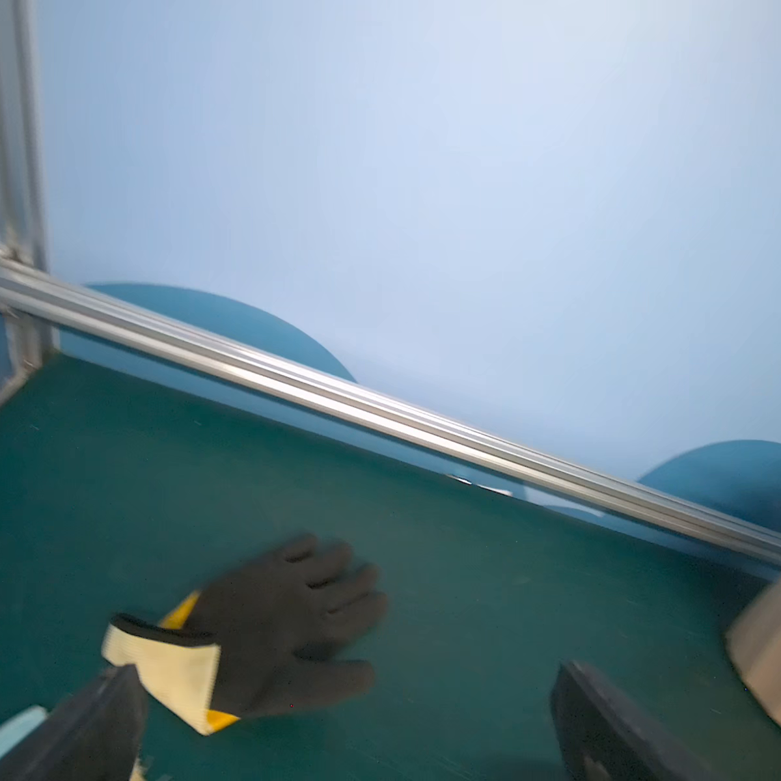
(1) Does the TCP fall short of the black glove seen at [232, 660] after 3 inches along its heading? (Y/N)
Solution: Y
(2) What's the left-right separation from the fingertips to the black glove seen at [232, 660]?
Solution: Left by 3.1 inches
